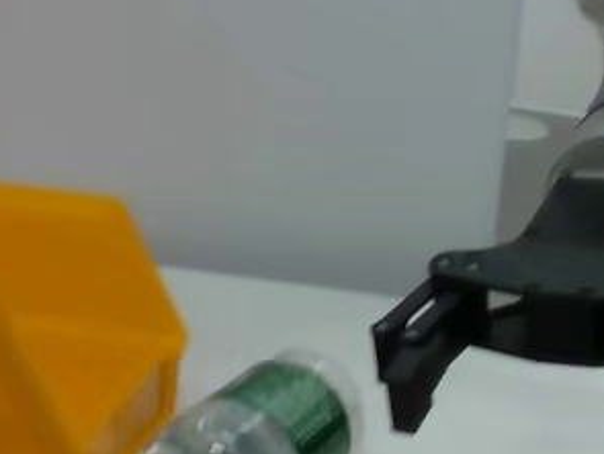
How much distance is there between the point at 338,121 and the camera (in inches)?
35.45

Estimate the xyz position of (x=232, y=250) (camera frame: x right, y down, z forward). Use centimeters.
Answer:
(-5.2, 1.8, 93.1)

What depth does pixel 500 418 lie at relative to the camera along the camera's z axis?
66.0cm

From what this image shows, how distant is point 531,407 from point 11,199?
0.301m

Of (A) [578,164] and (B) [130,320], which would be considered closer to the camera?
(A) [578,164]

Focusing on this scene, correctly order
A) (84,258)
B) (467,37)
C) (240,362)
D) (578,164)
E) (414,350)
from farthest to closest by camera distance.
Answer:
(467,37) → (240,362) → (84,258) → (578,164) → (414,350)

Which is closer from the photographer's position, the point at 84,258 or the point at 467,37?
the point at 84,258

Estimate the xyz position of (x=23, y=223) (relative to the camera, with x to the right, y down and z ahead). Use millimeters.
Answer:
(-125, -1, 555)

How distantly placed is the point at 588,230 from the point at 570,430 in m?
0.224

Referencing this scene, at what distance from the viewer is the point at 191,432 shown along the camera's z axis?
0.470 m

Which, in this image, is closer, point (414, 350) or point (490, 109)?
point (414, 350)

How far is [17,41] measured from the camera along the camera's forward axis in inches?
35.54

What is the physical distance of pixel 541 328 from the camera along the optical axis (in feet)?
1.347

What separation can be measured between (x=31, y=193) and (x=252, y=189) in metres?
0.372

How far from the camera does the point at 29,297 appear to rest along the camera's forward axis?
0.561 m

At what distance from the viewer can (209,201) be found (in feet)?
3.027

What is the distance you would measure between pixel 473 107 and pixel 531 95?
1.852 m

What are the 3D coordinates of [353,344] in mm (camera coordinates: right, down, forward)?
(31, 71, 756)

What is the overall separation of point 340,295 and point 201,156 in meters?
0.155

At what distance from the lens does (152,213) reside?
3.049 ft

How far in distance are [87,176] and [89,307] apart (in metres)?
0.381

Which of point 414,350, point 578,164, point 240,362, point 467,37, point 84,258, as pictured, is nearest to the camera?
point 414,350

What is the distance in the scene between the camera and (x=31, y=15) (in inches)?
35.30
